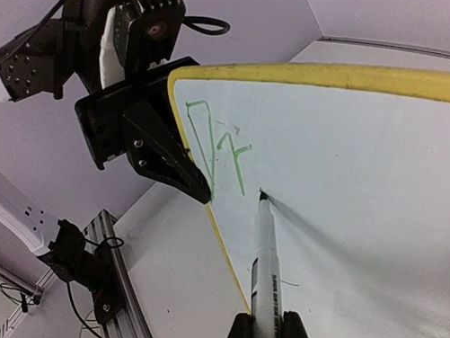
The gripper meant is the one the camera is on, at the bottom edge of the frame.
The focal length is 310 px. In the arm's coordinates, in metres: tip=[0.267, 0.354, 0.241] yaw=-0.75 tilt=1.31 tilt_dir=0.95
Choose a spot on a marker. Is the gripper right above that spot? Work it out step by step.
Marker: at (265, 258)
Going straight down, the gripper lands at: (275, 323)
Offset right in the picture ≈ -0.001 m
Offset up in the picture ≈ 0.023 m
Picture right, in the arm's axes = (cos(yaw), sin(yaw)) = (cos(-0.75), sin(-0.75)) = (0.732, -0.682)
Picture up, in the arm's axes = (-sin(yaw), cos(yaw)) = (0.682, 0.732)
Move = offset right × picture right + offset up × picture up = -0.001 × (0.732, -0.682) + 0.023 × (0.682, 0.732) = (0.015, 0.018) m
Target = tip + move = (0.267, 0.354) + (0.015, 0.018) = (0.282, 0.372) m
Distance to move = √(0.015² + 0.018²) = 0.023 m
Lined up (within 0.02 m)? 0.023 ≥ 0.02, so no
